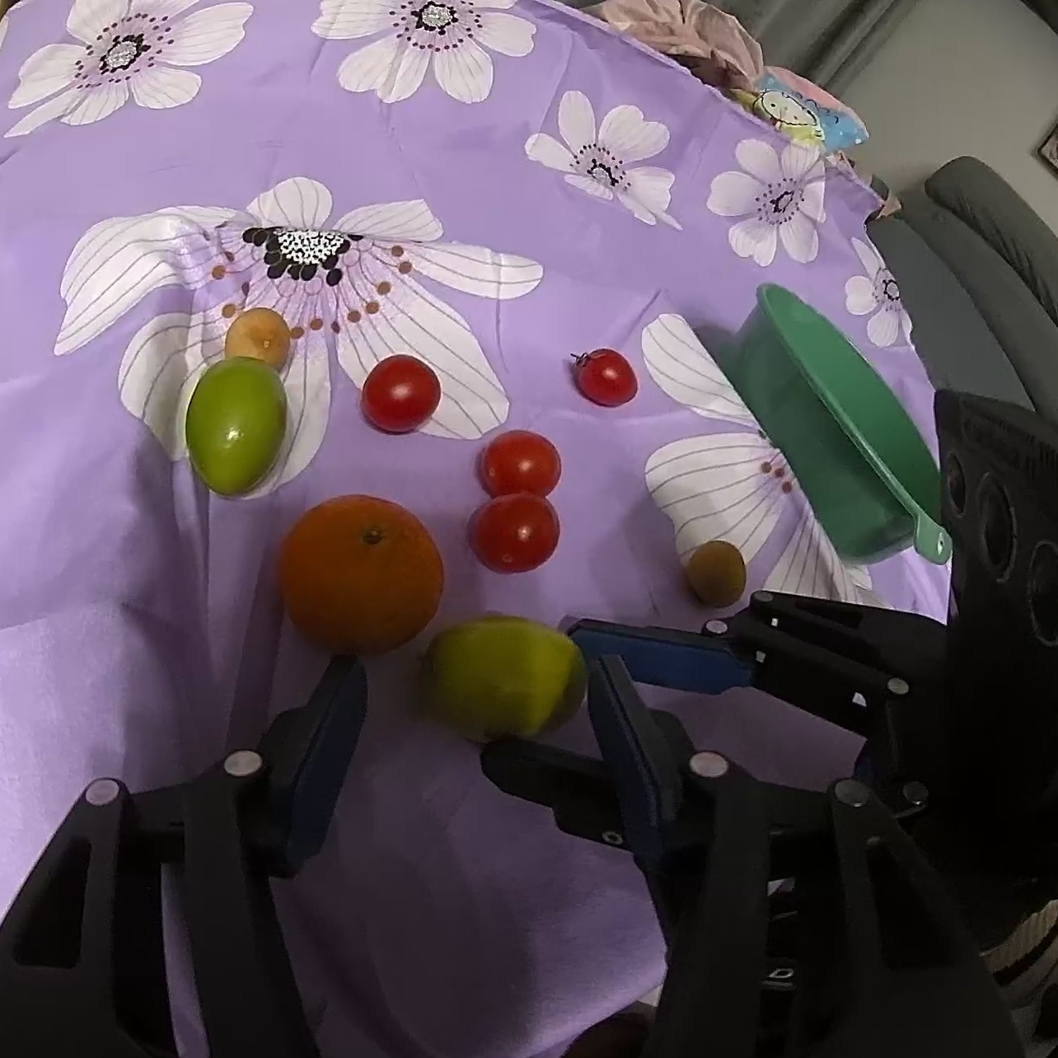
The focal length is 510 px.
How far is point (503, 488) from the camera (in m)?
0.176
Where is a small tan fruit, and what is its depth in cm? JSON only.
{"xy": [258, 336], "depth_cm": 15.8}
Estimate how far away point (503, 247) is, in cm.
28.8
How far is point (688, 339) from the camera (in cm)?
26.0
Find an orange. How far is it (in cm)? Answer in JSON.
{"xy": [361, 573], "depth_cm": 11.5}
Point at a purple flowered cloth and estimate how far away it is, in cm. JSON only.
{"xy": [72, 660], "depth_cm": 7.8}
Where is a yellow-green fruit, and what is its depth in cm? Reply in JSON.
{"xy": [501, 676], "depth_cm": 11.8}
